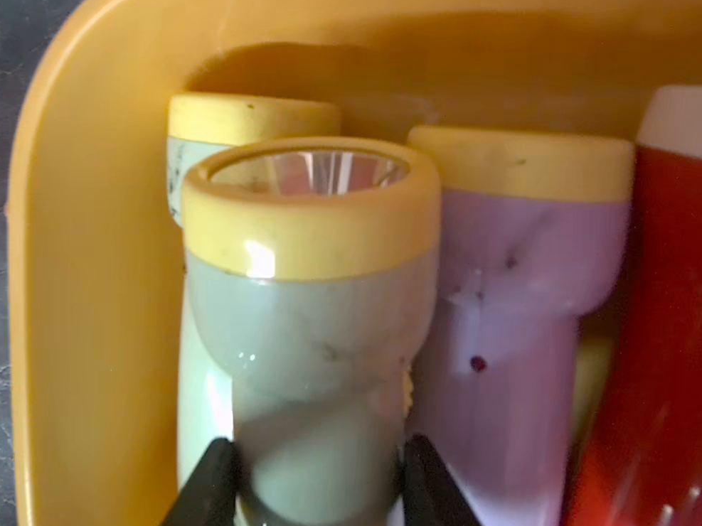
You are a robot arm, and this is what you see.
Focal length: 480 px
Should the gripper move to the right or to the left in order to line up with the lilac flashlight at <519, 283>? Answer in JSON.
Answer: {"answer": "right"}
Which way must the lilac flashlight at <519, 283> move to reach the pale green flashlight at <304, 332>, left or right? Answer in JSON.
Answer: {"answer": "left"}
